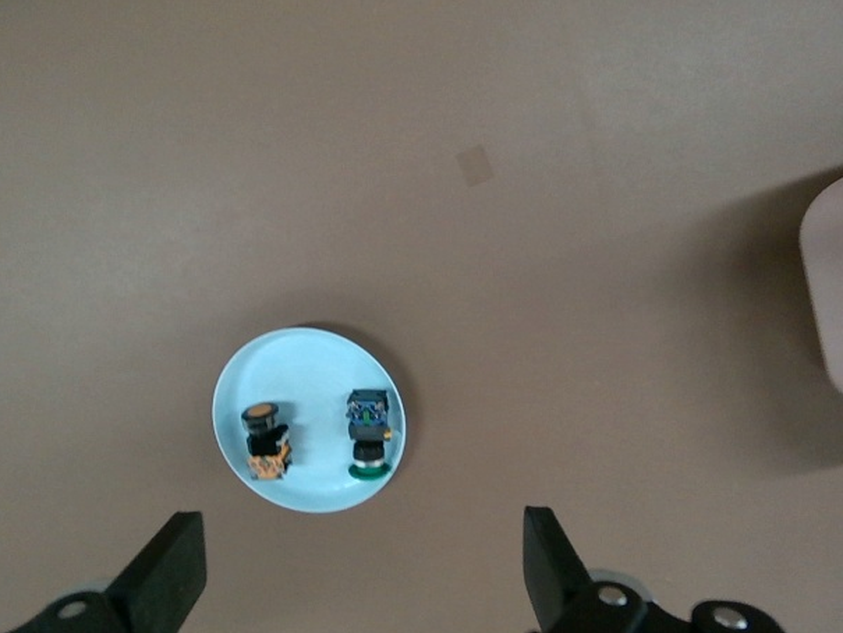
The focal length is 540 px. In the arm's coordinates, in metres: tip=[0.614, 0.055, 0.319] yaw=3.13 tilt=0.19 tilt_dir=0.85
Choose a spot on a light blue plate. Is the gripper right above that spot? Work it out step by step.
Light blue plate: pixel (305, 371)
Going straight down, the gripper lands at: (436, 298)
Offset right in the image ≈ -0.123 m
Offset up in the image ≈ -0.069 m
Image right, in the arm's axes = (cos(yaw), sin(yaw)) = (cos(3.13), sin(3.13)) = (-1.000, 0.012)
Image up, in the arm's axes = (-sin(yaw), cos(yaw)) = (-0.012, -1.000)
Move = offset right · image right + offset up · image up = -0.123 · (-1.000, 0.012) + (-0.069) · (-0.012, -1.000) = (0.124, 0.068) m
New position = tip + move = (0.614, 0.055) + (0.124, 0.068) = (0.738, 0.123) m
Length of the move = √(0.124² + 0.068²) = 0.141 m
Lined up (within 0.02 m)? 0.141 ≥ 0.02, so no
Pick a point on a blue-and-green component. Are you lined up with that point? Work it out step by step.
Blue-and-green component: pixel (367, 403)
Going straight down, the gripper lands at: (436, 298)
Offset right in the image ≈ -0.061 m
Offset up in the image ≈ -0.091 m
Image right, in the arm's axes = (cos(yaw), sin(yaw)) = (cos(3.13), sin(3.13)) = (-1.000, 0.012)
Image up, in the arm's axes = (-sin(yaw), cos(yaw)) = (-0.012, -1.000)
Move = offset right · image right + offset up · image up = -0.061 · (-1.000, 0.012) + (-0.091) · (-0.012, -1.000) = (0.062, 0.090) m
New position = tip + move = (0.614, 0.055) + (0.062, 0.090) = (0.676, 0.145) m
Length of the move = √(0.062² + 0.090²) = 0.109 m
Lined up (within 0.02 m)? 0.109 ≥ 0.02, so no
